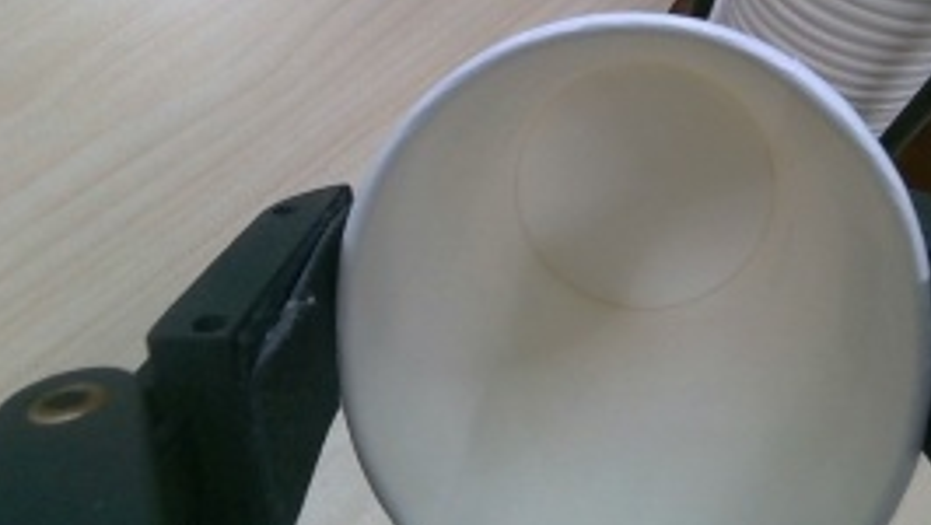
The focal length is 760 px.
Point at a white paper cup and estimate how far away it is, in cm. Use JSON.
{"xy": [638, 320], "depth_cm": 11.6}
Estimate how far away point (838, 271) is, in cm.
9.0
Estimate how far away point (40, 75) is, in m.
0.240
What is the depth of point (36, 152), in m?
0.228
